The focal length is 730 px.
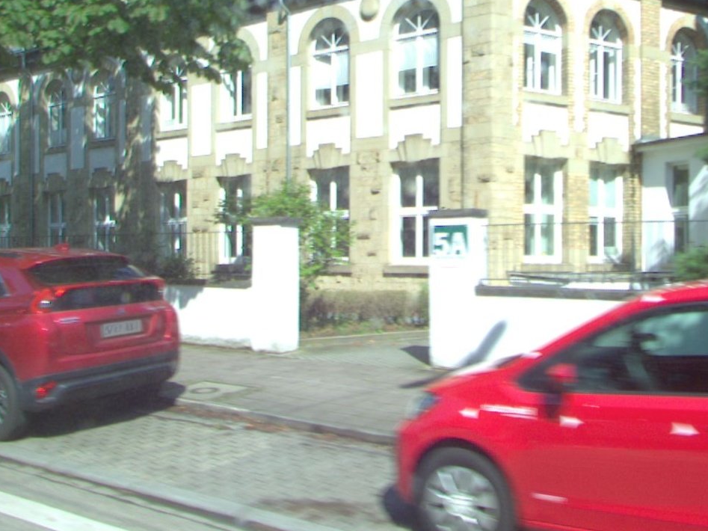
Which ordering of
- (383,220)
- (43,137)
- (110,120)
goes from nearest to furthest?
1. (383,220)
2. (110,120)
3. (43,137)

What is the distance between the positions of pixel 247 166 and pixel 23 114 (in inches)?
409

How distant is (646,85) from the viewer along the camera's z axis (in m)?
17.6

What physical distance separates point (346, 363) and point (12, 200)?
20.8 m

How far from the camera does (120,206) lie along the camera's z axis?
2214cm

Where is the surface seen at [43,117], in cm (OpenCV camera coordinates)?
(-1035, -474, 2436)

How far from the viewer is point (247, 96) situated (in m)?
20.8

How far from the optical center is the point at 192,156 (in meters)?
20.4

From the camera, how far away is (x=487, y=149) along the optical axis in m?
15.4

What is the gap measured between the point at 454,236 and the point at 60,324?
4749mm

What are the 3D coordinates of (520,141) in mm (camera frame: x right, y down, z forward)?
(3602, -2566, 15819)

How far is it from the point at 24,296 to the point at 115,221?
1689 cm

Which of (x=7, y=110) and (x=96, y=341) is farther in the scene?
(x=7, y=110)

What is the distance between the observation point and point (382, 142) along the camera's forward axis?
16957mm

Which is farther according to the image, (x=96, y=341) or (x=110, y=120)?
(x=110, y=120)

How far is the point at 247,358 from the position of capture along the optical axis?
10490 millimetres

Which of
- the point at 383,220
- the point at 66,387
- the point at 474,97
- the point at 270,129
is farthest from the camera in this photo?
the point at 270,129

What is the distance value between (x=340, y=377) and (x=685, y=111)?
14.1 metres

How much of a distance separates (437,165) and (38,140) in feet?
49.1

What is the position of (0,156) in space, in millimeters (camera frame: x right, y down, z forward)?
(-12444, -3697, 25744)

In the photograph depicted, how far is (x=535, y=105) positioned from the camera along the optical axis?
52.8 ft

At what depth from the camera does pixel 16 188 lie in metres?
25.2

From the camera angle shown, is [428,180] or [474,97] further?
[428,180]
